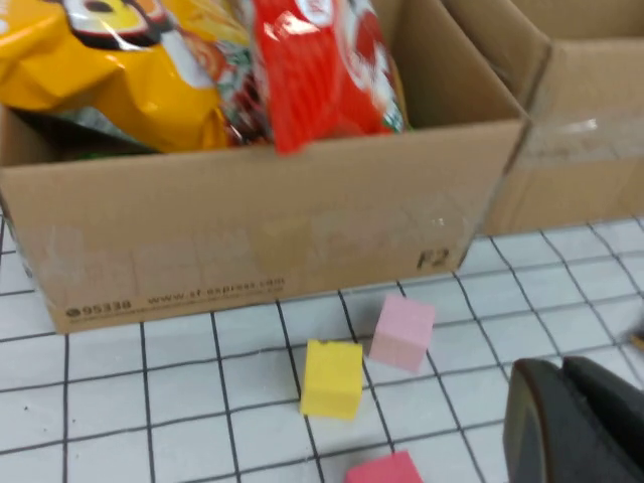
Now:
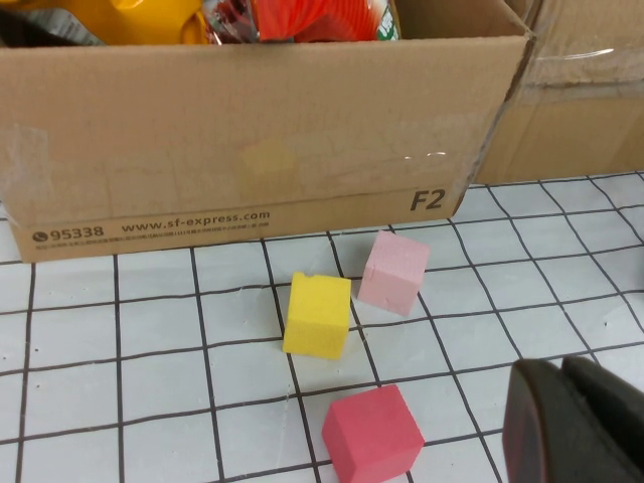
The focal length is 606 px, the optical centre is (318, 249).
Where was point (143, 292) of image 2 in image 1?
[169, 358]
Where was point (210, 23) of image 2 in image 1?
[228, 116]
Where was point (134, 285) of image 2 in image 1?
[160, 352]
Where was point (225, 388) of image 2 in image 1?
[248, 453]
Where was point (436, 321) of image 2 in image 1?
[443, 378]
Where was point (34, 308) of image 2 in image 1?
[70, 380]
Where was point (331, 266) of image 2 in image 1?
[343, 324]
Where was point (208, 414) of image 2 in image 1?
[233, 478]
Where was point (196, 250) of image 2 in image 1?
[216, 314]
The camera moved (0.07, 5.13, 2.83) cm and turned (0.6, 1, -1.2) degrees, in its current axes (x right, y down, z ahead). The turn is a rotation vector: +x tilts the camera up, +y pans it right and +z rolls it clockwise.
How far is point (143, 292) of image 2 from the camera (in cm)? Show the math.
Match in image 1: (169, 358)
Lens distortion: small
With the camera's turn undone = (169, 358) rotated by (-0.6, -1, 1.2) degrees = (155, 362)
Shift in y = 362 - 292 = 70 px
Pixels from centre = 362 - 249 = 113 px
Depth = (focal length · move down - pixels from centre · move ahead) / shift = (606 · 5.13 - 113 · 2.83) / 70 = (3108.78 - 319.79) / 70 = 2788.99 / 70 = 39.8 cm
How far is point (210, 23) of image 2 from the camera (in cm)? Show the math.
Match in image 1: (228, 116)
Lens distortion: small
With the camera's turn undone = (228, 116) rotated by (-0.6, -1, 1.2) degrees = (220, 120)
Shift in y = 120 - 23 = 97 px
Pixels from centre = 120 - 249 = -129 px
Depth = (focal length · move down - pixels from centre · move ahead) / shift = (606 · 5.13 - (-129) · 2.83) / 97 = (3108.78 - (-365.07)) / 97 = 3473.85 / 97 = 35.8 cm
